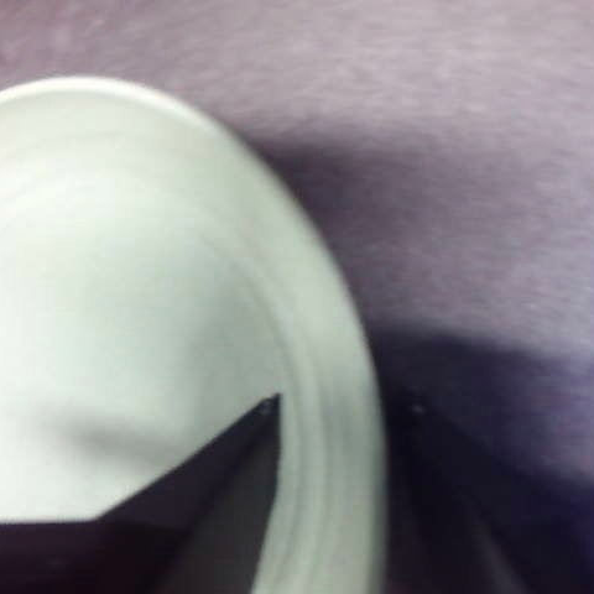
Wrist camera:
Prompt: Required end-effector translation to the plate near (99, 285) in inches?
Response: Left by 2.7 in / up by 0.7 in / forward by 1.4 in.

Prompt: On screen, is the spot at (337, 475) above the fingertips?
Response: No.

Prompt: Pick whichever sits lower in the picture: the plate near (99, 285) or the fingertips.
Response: The fingertips.

